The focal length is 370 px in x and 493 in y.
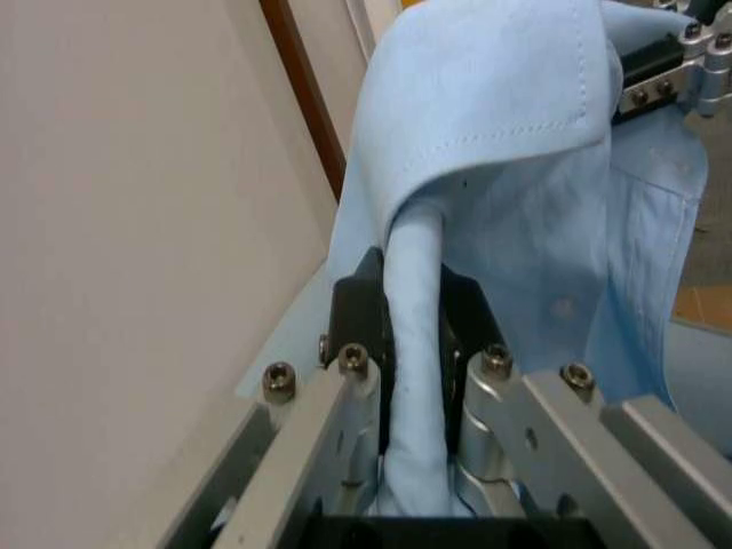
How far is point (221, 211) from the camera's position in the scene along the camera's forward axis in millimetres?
627

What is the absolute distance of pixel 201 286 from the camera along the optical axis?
1.924 feet

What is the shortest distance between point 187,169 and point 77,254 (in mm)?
184

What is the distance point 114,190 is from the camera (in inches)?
19.33

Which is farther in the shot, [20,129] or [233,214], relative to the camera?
[233,214]

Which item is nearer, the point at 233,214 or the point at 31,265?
the point at 31,265

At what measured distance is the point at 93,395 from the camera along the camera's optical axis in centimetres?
44.9

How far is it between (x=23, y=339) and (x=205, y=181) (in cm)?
28.8

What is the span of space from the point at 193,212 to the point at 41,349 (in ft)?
0.79

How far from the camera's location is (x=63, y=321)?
0.43 meters

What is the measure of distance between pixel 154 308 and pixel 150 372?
6.7 centimetres

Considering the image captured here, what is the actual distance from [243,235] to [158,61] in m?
0.24

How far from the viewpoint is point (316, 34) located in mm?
873

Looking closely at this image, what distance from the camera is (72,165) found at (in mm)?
452

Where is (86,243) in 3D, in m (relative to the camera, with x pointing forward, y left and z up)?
(0.458, 0.346, 0.031)

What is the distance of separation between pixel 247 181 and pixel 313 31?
0.37m

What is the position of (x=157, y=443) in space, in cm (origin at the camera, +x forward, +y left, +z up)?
(50.4, 28.2, -17.2)

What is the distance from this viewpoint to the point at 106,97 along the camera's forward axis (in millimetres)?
491

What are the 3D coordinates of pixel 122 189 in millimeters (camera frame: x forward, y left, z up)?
(499, 326, 89)

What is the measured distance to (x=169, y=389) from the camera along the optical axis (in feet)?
1.73
